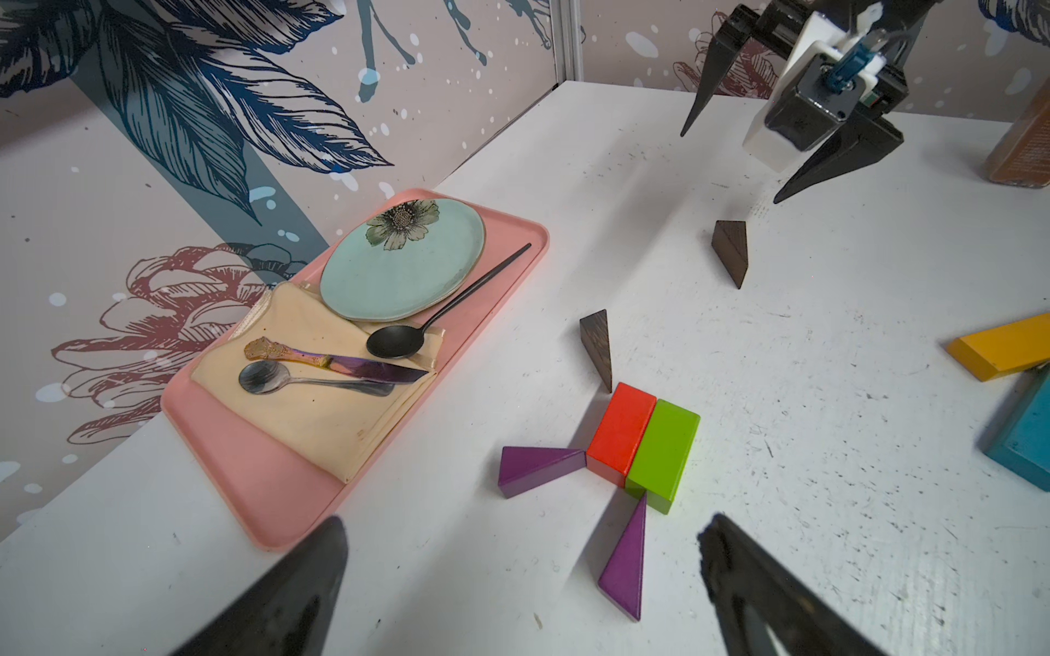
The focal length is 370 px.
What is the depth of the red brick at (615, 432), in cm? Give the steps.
Physical size ~ 2.9 cm
Opposite edges: (599, 425), (640, 442)
Size in the image = sqrt((640 - 599)**2 + (442 - 425)**2) = 44 px
Depth = focal length * physical size / size in the image = 370 * 2.9 / 44 = 24.4 cm
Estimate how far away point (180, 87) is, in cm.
34.7
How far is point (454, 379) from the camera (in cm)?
34.5
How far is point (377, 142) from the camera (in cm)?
51.1
